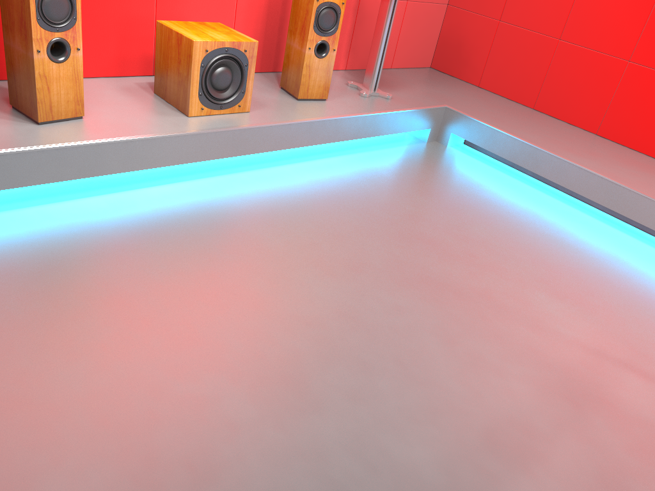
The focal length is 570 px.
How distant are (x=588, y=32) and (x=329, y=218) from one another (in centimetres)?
244

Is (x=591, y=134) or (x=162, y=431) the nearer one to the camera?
(x=162, y=431)

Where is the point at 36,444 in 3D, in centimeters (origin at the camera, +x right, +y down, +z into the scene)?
(-70, 48, 137)

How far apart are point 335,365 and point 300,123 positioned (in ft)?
5.15

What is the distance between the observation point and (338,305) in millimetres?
2078

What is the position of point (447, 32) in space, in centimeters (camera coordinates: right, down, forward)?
(97, -172, 457)

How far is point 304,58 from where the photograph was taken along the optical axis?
3.15 metres

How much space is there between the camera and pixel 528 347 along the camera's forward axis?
2078 mm

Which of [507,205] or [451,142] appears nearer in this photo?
[507,205]

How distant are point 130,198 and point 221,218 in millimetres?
402

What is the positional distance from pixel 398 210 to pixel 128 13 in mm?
1704

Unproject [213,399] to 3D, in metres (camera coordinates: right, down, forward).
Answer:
(-0.32, 0.43, 1.59)

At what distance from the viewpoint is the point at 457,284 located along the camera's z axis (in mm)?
2359

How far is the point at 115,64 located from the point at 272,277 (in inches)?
64.4

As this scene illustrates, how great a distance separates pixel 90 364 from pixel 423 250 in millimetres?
1486

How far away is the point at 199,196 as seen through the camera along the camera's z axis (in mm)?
2587

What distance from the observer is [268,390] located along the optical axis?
166 cm

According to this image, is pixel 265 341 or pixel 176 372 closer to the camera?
pixel 176 372

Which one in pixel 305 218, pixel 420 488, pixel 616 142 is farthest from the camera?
pixel 616 142

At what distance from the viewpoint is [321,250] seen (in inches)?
93.8

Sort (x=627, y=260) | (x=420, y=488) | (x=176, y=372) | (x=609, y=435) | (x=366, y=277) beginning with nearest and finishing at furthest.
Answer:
(x=420, y=488) → (x=176, y=372) → (x=609, y=435) → (x=366, y=277) → (x=627, y=260)

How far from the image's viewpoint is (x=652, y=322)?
2.40 meters

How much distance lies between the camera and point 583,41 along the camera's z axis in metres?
3.82
